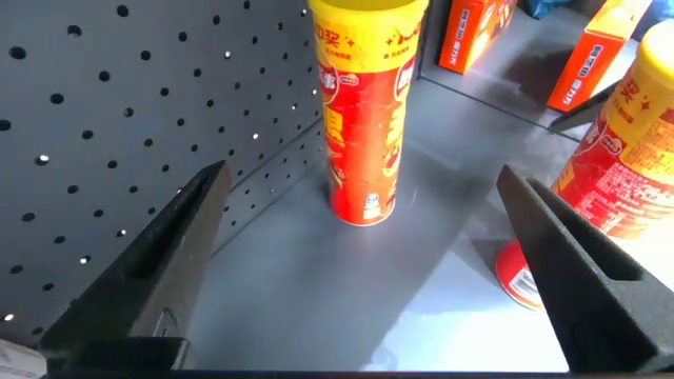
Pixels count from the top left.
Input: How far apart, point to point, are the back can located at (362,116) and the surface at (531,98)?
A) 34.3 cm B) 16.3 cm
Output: A
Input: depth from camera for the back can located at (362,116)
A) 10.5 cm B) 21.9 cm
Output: B
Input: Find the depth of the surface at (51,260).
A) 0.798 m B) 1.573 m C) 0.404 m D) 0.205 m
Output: D
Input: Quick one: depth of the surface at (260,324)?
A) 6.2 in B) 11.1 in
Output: B
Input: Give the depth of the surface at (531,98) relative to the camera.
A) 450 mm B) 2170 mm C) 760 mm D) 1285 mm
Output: A
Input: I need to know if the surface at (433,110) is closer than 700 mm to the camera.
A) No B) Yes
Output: B
